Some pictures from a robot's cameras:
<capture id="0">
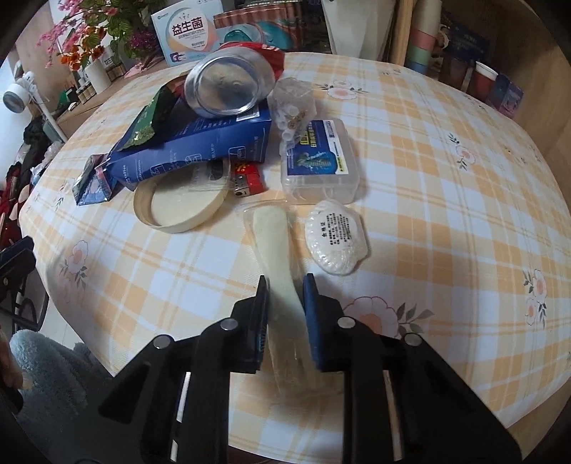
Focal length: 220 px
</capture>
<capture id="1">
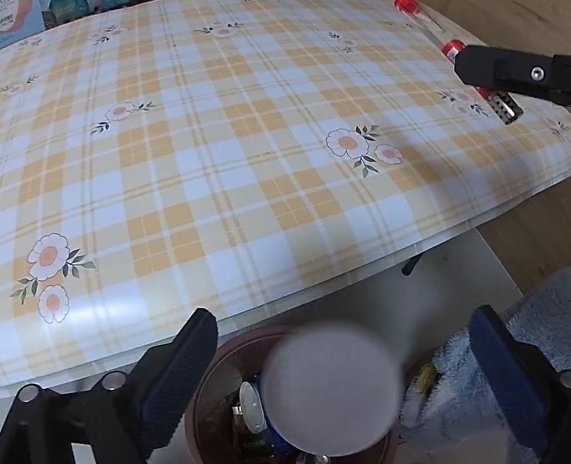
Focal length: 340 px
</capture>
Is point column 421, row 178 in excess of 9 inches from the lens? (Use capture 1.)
yes
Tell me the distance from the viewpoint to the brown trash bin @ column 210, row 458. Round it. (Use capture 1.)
14 inches
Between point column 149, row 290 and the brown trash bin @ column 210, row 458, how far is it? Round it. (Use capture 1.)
11 inches
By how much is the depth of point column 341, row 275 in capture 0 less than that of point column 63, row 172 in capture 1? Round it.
5 inches
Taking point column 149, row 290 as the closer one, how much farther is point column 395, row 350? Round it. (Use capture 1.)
19 inches
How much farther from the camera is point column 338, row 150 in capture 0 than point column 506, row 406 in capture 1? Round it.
3 inches
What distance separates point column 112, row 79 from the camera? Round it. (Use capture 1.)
13 inches
